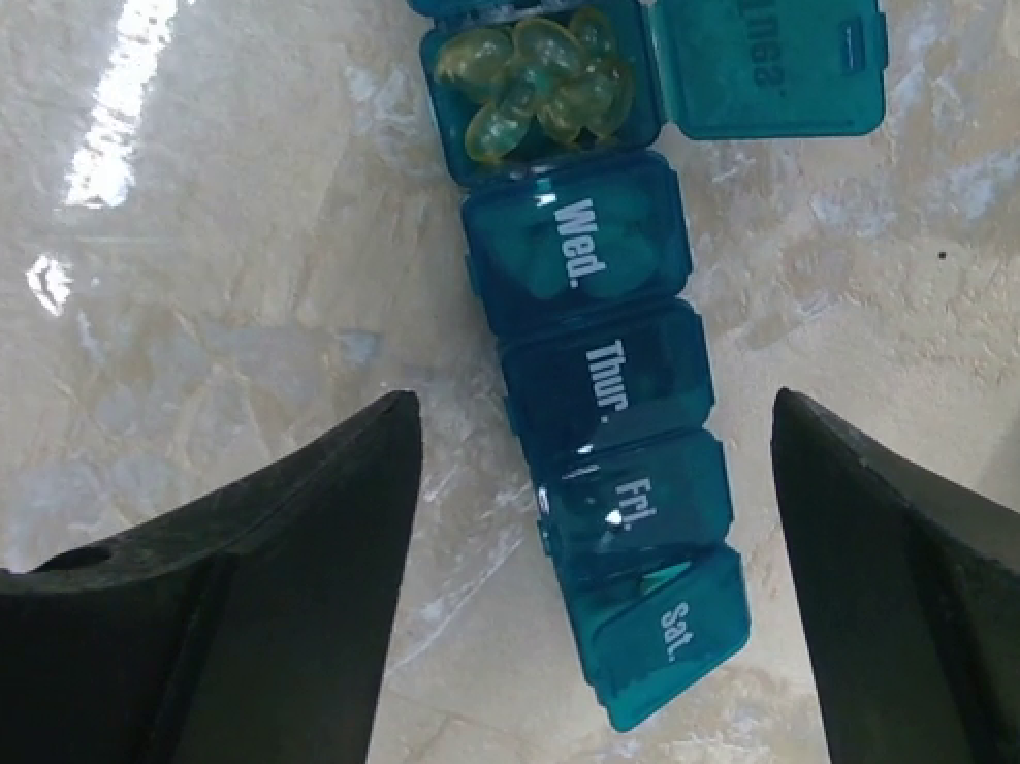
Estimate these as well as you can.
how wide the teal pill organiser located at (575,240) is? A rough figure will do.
about 0.03 meters
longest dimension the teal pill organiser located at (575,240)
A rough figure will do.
about 0.04 meters
